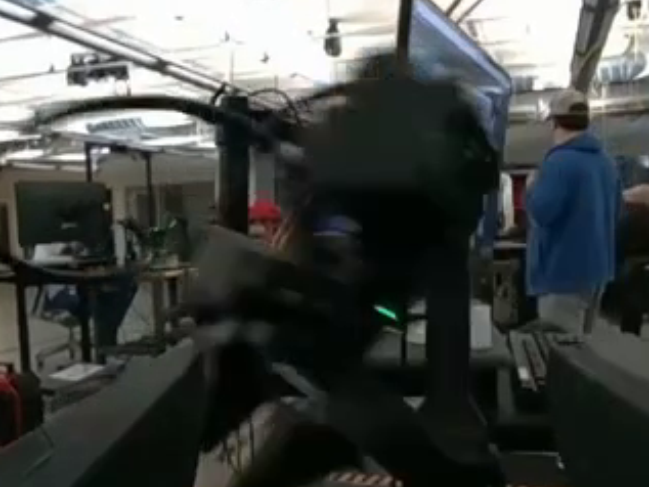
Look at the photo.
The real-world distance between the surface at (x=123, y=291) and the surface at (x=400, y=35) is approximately 3.83 m.
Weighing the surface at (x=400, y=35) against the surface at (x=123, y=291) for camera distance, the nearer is the surface at (x=400, y=35).
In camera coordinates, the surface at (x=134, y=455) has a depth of 0.07 m.
